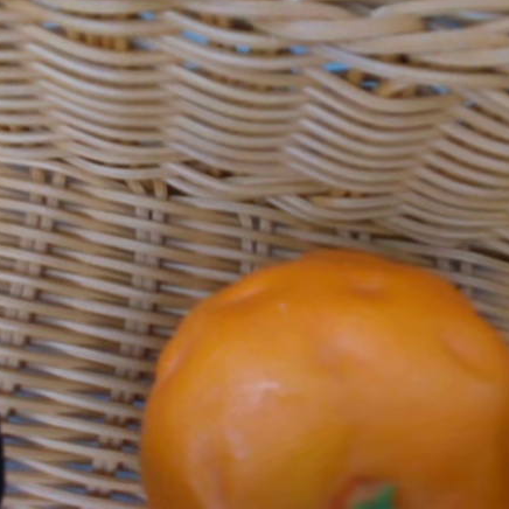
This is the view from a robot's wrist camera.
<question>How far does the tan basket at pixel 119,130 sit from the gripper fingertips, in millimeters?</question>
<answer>66mm</answer>
